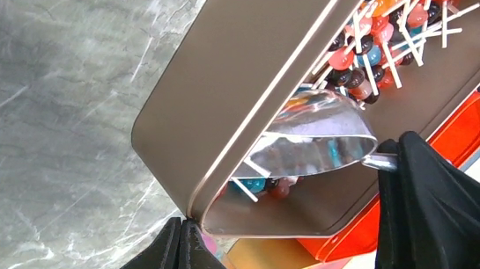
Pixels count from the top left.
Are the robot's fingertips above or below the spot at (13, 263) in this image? above
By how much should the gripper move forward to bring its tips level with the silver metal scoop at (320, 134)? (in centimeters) 4.0
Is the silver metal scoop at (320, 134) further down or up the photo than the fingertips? up
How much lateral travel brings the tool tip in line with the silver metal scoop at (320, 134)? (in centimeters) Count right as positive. 6.3
